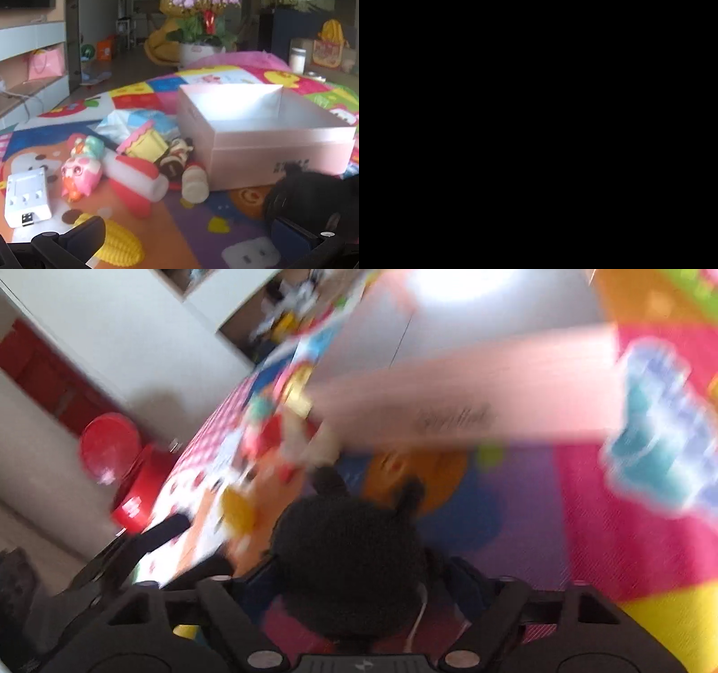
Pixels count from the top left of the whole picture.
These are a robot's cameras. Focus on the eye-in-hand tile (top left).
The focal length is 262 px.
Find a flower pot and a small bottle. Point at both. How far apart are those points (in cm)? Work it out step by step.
Flower pot: at (200, 30), depth ≈ 125.4 cm
Small bottle: at (194, 186), depth ≈ 24.6 cm
Difference in the image plane ≈ 68.8 cm
Depth difference = 125.4 − 24.6 = 100.8 cm
Total distance = √(difference in the image plane² + depth difference²) = √(68.8² + 100.8²) = 122.0 cm
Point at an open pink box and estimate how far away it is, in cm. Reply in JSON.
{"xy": [273, 148], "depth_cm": 26.2}
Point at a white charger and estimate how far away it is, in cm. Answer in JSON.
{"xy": [28, 201], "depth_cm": 21.8}
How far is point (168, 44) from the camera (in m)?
1.81
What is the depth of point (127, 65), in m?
3.46
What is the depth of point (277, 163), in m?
0.27
